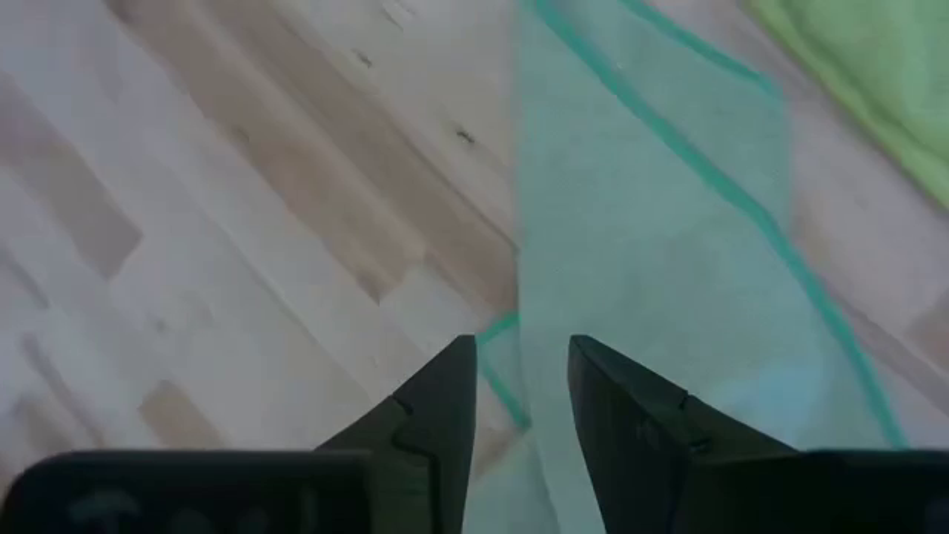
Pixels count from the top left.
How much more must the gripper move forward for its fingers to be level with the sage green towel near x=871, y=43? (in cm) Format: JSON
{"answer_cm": 13.5}
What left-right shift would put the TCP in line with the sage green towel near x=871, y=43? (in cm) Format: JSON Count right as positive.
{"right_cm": 16.2}
